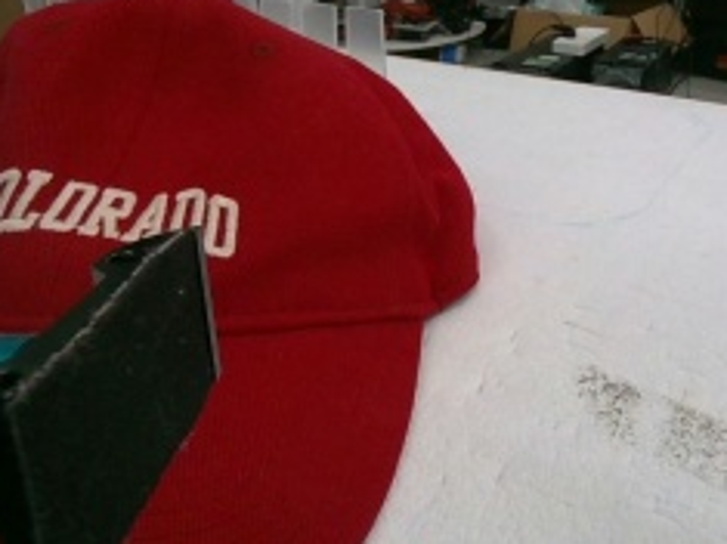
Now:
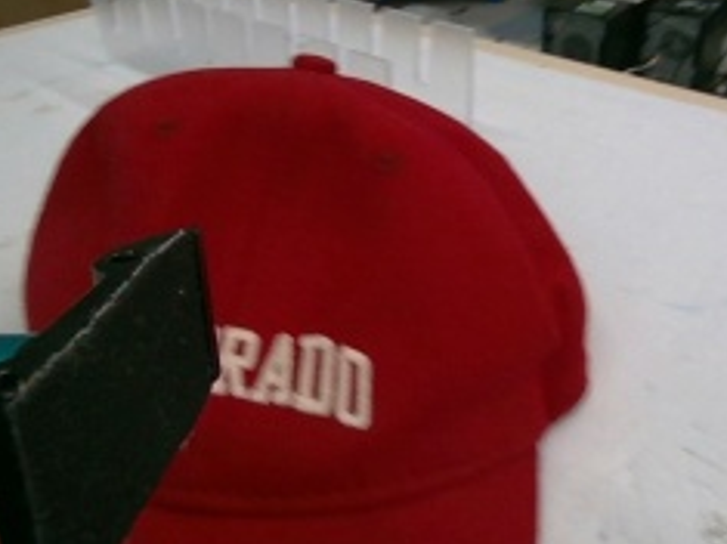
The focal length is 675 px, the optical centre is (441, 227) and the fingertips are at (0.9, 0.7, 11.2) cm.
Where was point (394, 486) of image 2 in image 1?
[263, 323]
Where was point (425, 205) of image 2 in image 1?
[296, 78]
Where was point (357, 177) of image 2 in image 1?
[234, 56]
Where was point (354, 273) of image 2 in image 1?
[229, 138]
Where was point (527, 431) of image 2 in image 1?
[404, 295]
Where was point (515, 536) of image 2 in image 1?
[388, 378]
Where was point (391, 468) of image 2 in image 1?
[257, 298]
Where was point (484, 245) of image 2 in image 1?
[352, 114]
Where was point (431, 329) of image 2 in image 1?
[299, 179]
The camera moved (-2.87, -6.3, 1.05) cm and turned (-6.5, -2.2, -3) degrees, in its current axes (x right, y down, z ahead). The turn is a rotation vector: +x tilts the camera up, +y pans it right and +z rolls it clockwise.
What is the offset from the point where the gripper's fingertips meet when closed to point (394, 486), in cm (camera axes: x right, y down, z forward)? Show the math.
Match in image 1: (263, 323)
Lens distortion: small
Corrected for the turn = (263, 323) rotated by (6.5, 2.2, 3) degrees = (289, 237)
Disparity in y = 237 - 486 = -249 px
Pixels from centre = 237 - 227 = 10 px
Depth = (focal length · move down - pixels from centre · move ahead) / disparity = (675 · (-6.3) - 10 · 1.05) / (-249) = (-4252.5 - 10.5) / (-249) = -4263 / (-249) = 17.1 cm
Right of the camera = (x - centre x) · depth / focal length = (394 - 441) · 17.1 / 675 = -1.2 cm
Down from the camera = (y - centre y) · depth / focal length = (486 - 227) · 17.1 / 675 = 6.6 cm
Offset = (right, down, depth) - fingertips = (-1.2, 6.6, 17.1) - (0.9, 0.7, 11.2) = (-2.1, 5.9, 5.9) cm
If I closed now, would that point be between the fingertips? no
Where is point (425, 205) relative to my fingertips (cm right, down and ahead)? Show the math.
Match in image 1: (296, 78)
Lens distortion: small
Corrected for the turn = (296, 78) rotated by (6.5, 2.2, 3) degrees = (329, -10)
Disparity in y = -10 - 205 = -215 px
Pixels from centre = -10 - 227 = -237 px
Depth = (focal length · move down - pixels from centre · move ahead) / disparity = (675 · (-6.3) - (-237) · 1.05) / (-215) = (-4252.5 - (-248.85)) / (-215) = -4003.65 / (-215) = 18.6 cm
Right of the camera = (x - centre x) · depth / focal length = (425 - 441) · 18.6 / 675 = -0.4 cm
Down from the camera = (y - centre y) · depth / focal length = (205 - 227) · 18.6 / 675 = -0.6 cm
Offset = (right, down, depth) - fingertips = (-0.4, -0.6, 18.6) - (0.9, 0.7, 11.2) = (-1.3, -1.3, 7.4) cm
If I closed now, would that point be between the fingertips? no
